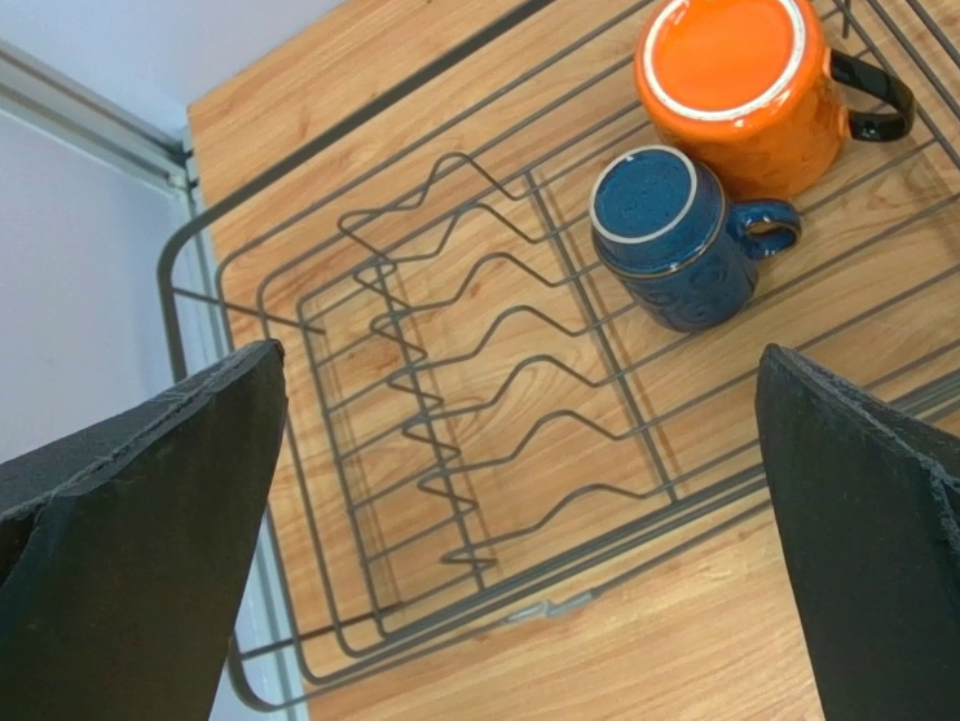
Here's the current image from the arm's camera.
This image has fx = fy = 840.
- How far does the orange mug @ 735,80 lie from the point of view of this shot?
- 35.9 cm
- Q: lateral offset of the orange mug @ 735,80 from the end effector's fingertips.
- 8.9 cm right
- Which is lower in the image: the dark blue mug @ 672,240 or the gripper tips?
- the gripper tips
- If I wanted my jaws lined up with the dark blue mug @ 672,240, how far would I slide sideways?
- 6.2 cm right
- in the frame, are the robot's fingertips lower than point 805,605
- no
